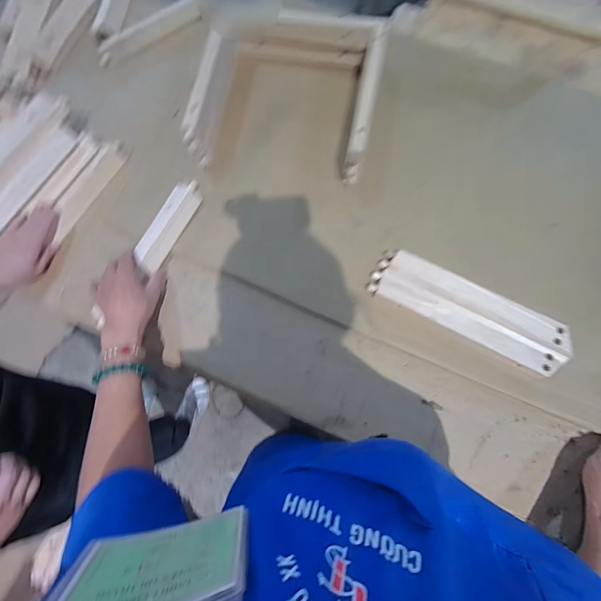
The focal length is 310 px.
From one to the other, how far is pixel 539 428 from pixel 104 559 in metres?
0.530

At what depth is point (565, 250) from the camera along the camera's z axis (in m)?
0.530

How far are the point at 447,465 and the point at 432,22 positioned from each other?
2.850 feet

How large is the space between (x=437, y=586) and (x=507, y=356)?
38.0 cm

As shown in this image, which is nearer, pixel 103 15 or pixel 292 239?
pixel 292 239

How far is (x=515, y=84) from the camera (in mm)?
618

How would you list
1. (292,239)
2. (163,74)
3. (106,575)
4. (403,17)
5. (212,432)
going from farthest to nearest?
(212,432)
(403,17)
(163,74)
(292,239)
(106,575)

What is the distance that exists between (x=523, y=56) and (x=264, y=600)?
93.9 cm

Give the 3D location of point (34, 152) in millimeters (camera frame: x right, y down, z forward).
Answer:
(-437, -242, 504)

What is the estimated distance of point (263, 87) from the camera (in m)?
0.601

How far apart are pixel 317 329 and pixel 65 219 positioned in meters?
0.463

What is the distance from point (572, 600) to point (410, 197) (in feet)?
1.636

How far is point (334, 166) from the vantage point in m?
0.567

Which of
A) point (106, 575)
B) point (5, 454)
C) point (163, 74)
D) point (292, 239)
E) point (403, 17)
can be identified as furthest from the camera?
point (403, 17)

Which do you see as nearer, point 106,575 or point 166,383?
point 106,575

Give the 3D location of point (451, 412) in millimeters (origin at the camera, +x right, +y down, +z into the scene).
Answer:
(217, 163, 452)

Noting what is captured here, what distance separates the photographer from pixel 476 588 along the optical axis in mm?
165

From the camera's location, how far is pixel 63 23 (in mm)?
648

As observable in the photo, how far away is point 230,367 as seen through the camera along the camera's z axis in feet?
1.543

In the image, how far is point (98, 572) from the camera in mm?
160

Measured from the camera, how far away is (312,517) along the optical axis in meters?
0.179

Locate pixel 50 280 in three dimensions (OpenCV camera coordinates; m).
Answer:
(-0.407, -0.032, 0.496)

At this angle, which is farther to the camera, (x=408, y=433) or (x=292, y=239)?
(x=292, y=239)
